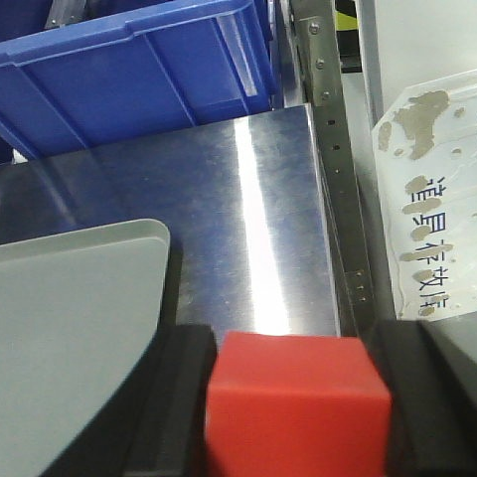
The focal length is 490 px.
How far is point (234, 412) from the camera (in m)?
0.087
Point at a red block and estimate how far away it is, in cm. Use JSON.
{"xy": [299, 404], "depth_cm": 8.6}
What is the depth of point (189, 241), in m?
0.446
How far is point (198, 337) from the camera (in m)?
0.102
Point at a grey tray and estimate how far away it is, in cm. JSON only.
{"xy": [68, 302], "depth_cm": 42.1}
